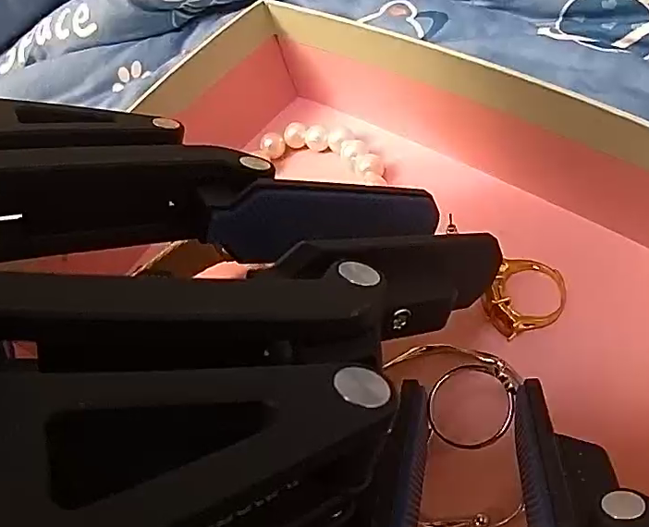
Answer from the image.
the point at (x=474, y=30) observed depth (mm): 216
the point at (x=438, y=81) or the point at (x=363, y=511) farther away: point at (x=438, y=81)
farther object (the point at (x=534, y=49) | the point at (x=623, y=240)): point at (x=534, y=49)
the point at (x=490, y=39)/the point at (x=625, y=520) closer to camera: point at (x=625, y=520)
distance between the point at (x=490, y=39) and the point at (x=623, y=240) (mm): 107
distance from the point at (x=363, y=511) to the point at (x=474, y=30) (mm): 199
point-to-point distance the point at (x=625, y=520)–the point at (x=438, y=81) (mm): 131
